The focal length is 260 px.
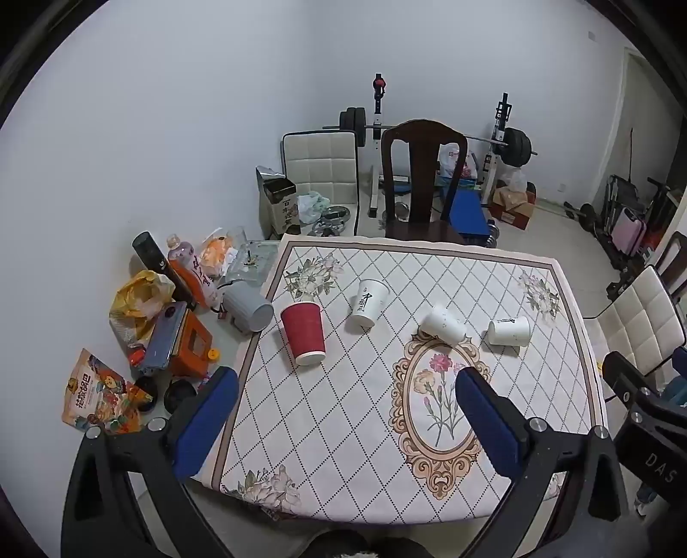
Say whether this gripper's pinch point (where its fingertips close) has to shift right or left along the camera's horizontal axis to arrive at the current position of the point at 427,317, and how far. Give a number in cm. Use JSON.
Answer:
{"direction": "right", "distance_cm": 16.7}

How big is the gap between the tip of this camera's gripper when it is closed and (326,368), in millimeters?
415

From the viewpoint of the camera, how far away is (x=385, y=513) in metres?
0.332

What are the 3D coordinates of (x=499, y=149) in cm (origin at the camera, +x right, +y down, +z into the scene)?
(123.9, -113.3, 163.2)

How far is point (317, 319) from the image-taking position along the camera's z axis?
0.533 m

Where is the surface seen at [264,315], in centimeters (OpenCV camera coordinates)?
(-18.1, 5.6, 56.8)

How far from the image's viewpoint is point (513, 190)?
1759mm

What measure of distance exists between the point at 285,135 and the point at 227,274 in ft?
3.097

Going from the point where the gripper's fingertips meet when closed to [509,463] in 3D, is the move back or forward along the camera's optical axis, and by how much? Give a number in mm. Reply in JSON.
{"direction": "back", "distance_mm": 73}

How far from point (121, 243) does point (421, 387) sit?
731mm

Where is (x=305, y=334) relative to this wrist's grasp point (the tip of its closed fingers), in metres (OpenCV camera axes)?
(-0.078, 0.050, 0.373)

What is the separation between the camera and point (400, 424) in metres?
0.441

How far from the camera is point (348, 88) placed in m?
1.669

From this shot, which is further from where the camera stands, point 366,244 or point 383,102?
point 383,102

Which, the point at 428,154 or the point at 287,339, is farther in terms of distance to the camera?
the point at 428,154

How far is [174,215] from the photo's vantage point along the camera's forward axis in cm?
60.9

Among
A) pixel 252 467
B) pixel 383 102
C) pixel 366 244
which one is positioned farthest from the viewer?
pixel 383 102

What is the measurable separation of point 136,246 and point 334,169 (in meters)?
1.110

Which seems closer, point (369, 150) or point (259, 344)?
point (259, 344)

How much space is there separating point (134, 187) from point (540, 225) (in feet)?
9.252

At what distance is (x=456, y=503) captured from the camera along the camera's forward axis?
326mm

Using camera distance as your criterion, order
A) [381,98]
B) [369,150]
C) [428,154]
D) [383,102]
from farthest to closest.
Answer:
[369,150] > [383,102] > [381,98] > [428,154]

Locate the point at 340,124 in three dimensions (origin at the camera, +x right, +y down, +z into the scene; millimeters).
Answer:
(-36, -1200, 1633)

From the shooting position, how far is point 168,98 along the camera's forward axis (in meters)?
0.444

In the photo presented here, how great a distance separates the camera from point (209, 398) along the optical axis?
3.42 inches

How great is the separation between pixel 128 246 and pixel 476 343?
0.840m

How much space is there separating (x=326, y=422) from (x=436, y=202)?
1830 mm
